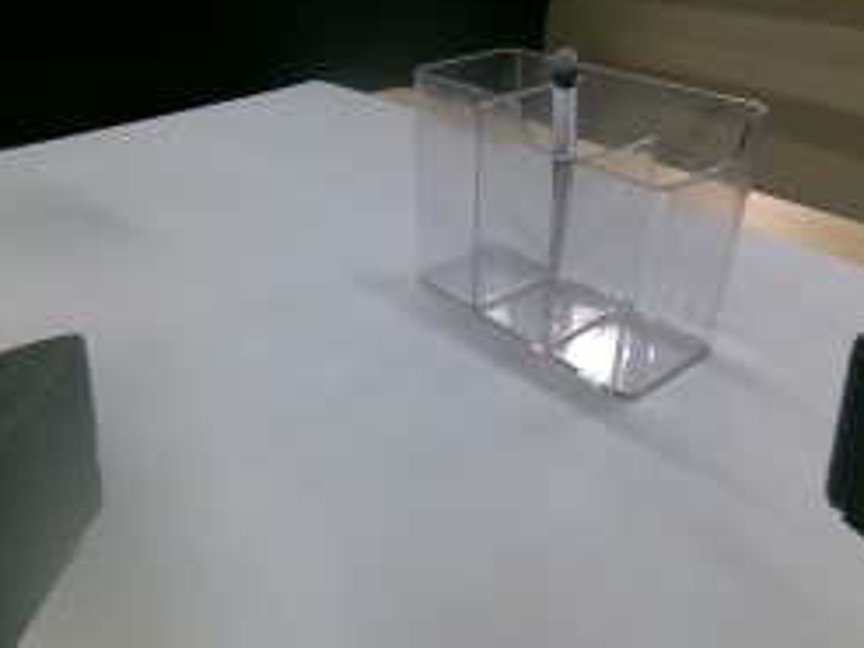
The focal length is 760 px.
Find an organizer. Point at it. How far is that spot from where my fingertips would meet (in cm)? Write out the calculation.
Where the fingertips would meet: at (454, 355), depth ≈ 11.2 cm
Organizer: at (589, 215), depth ≈ 26.4 cm
Ahead = object depth − fingertip depth = 26.4 − 11.2 = 15.2 cm
Right of the fingertips ≈ 5.9 cm
Down from the fingertips ≈ -3.9 cm
Distance = √(ahead² + right² + down²) = √(15.2² + 5.9² + (-3.9)²) = 16.8 cm
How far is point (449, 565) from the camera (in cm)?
22.1
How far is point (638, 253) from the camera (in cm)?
25.4
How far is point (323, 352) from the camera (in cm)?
31.8
